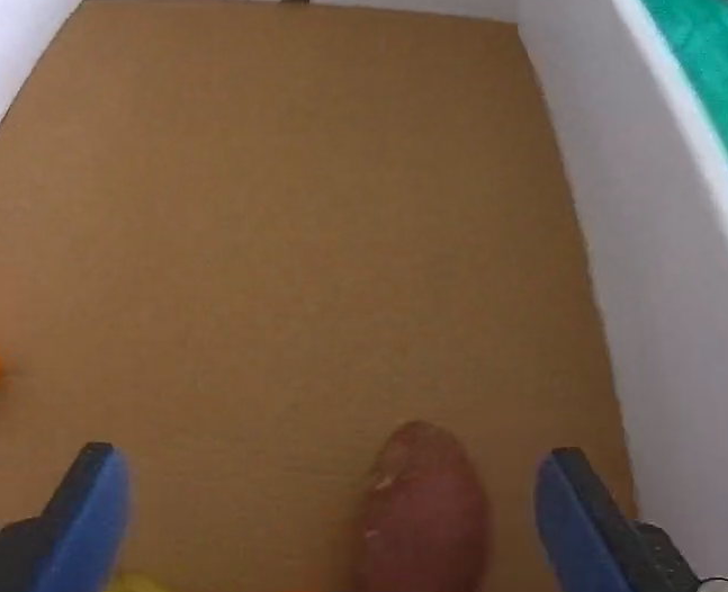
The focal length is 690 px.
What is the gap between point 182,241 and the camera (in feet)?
0.92

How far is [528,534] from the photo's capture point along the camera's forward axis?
0.22 m

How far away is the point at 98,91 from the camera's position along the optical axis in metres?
0.33

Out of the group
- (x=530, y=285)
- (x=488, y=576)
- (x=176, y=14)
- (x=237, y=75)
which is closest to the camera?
(x=488, y=576)

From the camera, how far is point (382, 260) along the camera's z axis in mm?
286

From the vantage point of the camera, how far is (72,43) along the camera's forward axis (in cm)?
36.0

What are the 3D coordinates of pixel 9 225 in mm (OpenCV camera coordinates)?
(-155, -30, 275)

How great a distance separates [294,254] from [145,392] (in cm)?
8.4

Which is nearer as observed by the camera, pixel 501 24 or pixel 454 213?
pixel 454 213

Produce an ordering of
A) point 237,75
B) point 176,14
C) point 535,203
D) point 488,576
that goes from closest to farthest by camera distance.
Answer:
point 488,576 → point 535,203 → point 237,75 → point 176,14

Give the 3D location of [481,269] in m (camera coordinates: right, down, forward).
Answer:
(0.049, -0.011, 0.288)

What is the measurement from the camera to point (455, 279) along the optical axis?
28.3 centimetres

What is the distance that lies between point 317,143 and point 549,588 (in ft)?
0.73

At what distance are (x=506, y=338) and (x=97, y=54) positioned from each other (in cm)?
27.0

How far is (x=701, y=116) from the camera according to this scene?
0.22 meters

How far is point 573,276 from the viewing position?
0.951ft

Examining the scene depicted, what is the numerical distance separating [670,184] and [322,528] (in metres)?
0.16

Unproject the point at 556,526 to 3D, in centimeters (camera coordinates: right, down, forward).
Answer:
(3.1, 3.6, 10.3)

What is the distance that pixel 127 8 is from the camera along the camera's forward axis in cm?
38.6

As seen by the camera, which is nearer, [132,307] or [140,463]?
[140,463]

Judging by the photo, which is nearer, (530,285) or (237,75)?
(530,285)

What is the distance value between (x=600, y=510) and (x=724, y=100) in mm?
413

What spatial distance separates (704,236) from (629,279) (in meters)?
0.06
